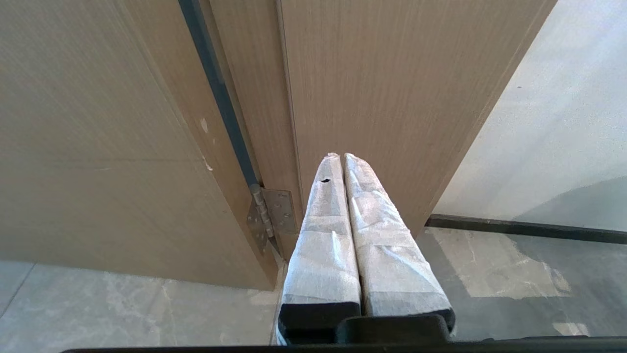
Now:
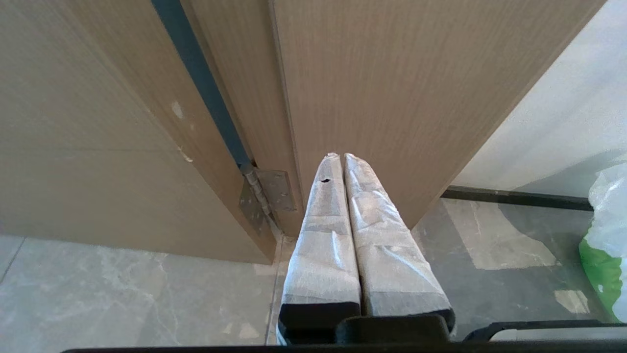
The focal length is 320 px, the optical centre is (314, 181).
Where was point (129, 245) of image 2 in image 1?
[136, 270]
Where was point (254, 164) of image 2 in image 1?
[262, 185]
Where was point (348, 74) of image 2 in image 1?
[343, 97]
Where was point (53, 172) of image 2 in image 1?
[87, 185]
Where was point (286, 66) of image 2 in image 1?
[293, 91]
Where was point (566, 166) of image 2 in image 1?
[550, 194]
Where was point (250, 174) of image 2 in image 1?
[257, 193]
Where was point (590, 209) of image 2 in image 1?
[584, 238]
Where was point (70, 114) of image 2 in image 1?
[118, 127]
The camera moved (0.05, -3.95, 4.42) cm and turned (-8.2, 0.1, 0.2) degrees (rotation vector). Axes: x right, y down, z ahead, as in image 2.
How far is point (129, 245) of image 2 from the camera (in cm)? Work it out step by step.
Match in image 1: (136, 270)
Lens distortion: small
Without the rotation = (136, 270) rotated by (8.2, -0.1, -0.2) degrees = (141, 223)
Parallax in y = 223 - 245 = -22 px
Pixels from centre = 223 - 181 = 42 px
Depth = (focal length * move down - pixels from centre * move ahead) / parallax = (320 * (-3.95) - 42 * 4.42) / (-22) = (-1264 - 185.64) / (-22) = -1449.64 / (-22) = 65.9 cm
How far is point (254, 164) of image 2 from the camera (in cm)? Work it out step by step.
Match in image 1: (262, 185)
Lens distortion: small
Without the rotation = (262, 185) rotated by (8.2, -0.1, -0.2) degrees = (261, 139)
Parallax in y = 139 - 164 = -25 px
Pixels from centre = 139 - 181 = -42 px
Depth = (focal length * move down - pixels from centre * move ahead) / parallax = (320 * (-3.95) - (-42) * 4.42) / (-25) = (-1264 - (-185.64)) / (-25) = -1078.36 / (-25) = 43.1 cm
